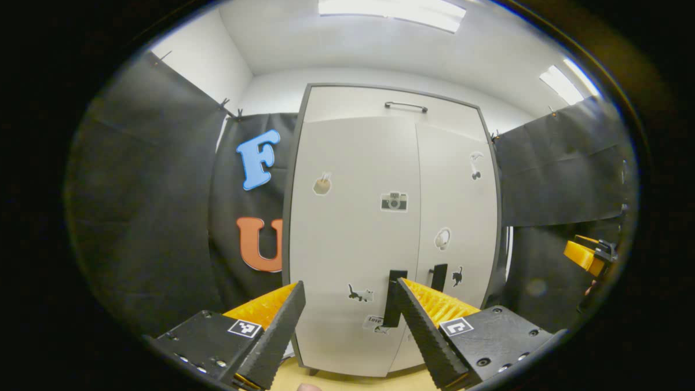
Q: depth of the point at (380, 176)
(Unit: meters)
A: Estimated at 0.368 m.
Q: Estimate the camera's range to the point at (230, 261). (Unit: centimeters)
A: 74.5 cm.
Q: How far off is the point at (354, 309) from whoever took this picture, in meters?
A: 0.328 m or so.
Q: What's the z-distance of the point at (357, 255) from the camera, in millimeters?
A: Somewhere near 344 mm.
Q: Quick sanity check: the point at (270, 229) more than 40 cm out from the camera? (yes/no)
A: Yes
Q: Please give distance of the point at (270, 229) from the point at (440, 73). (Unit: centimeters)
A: About 239.2 cm apart.
